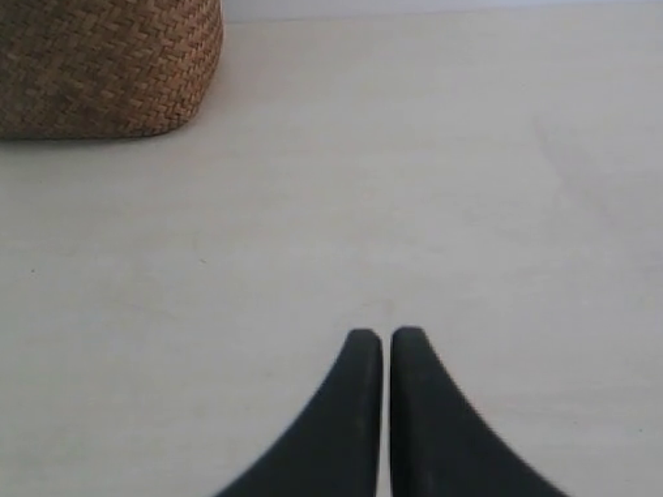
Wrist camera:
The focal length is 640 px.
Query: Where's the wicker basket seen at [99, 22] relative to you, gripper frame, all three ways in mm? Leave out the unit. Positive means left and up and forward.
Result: 178, 35, 318
